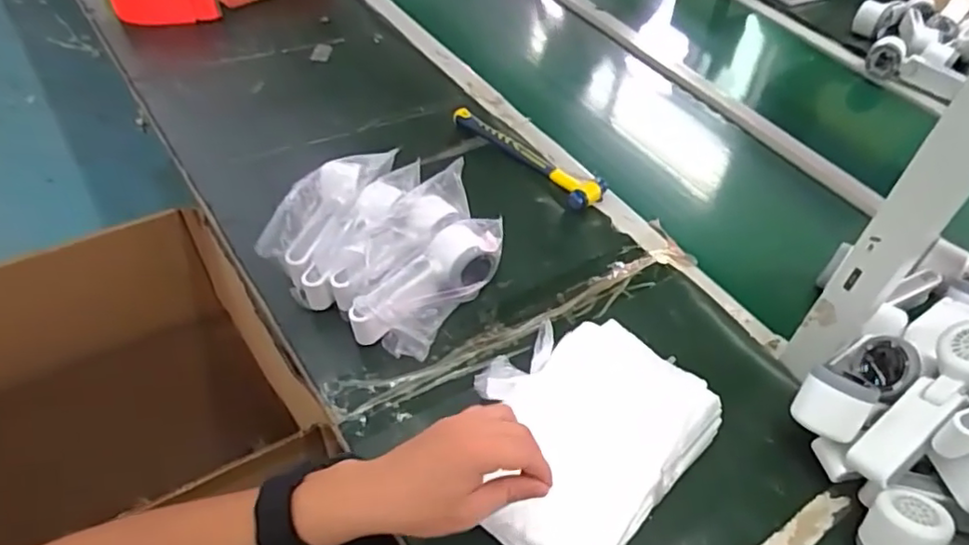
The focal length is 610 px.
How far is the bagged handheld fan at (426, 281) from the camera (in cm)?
62.7
